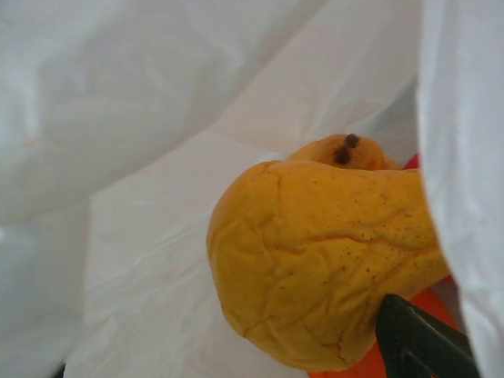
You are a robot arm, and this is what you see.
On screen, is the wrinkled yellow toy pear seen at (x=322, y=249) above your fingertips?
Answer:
yes
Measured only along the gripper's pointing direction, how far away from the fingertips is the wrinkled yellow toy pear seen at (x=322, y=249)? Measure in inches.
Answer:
approximately 0.2 inches
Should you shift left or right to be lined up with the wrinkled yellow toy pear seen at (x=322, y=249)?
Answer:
right
